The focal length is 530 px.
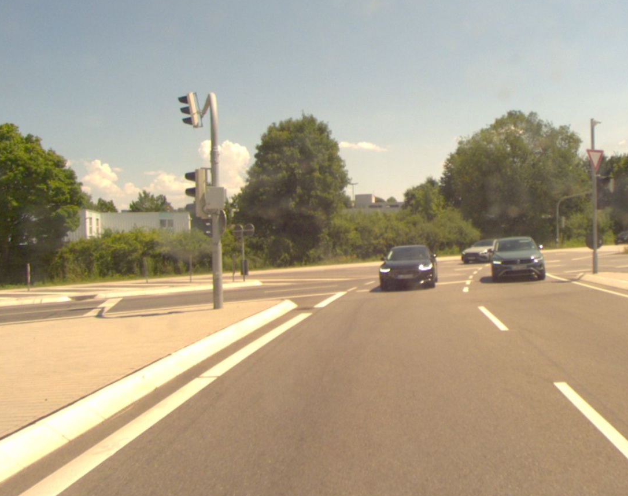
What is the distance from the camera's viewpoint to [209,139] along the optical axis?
42.0 ft

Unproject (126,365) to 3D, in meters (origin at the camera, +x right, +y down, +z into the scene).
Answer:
(-2.38, 1.54, 7.41)

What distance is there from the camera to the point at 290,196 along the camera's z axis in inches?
1826

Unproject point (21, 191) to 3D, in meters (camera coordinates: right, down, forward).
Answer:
(-19.04, -3.76, 38.31)

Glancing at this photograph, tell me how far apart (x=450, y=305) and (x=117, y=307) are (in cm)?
1222

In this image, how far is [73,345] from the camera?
9821 mm

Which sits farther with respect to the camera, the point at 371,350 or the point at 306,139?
the point at 306,139

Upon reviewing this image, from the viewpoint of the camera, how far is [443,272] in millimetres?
25593

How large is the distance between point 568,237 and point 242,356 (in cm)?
5892

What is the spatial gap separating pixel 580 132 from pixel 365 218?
33862 mm

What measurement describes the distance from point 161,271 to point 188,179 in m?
31.7

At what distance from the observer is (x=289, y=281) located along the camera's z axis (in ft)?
87.8

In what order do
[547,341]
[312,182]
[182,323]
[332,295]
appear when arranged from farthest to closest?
[312,182] > [332,295] > [182,323] > [547,341]

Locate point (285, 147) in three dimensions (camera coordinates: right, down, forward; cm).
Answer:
(-204, -881, 4699)

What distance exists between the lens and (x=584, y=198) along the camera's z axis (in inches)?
2483

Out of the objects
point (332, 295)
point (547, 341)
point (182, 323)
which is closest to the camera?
point (547, 341)

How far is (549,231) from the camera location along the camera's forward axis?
57.3m

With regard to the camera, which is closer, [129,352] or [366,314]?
[129,352]

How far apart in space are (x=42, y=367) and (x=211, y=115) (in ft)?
22.9

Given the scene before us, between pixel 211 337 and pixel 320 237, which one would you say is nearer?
pixel 211 337

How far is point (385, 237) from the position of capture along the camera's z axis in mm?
47846

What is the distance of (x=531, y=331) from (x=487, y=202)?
2073 inches

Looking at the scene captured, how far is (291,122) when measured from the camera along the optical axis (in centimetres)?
4956
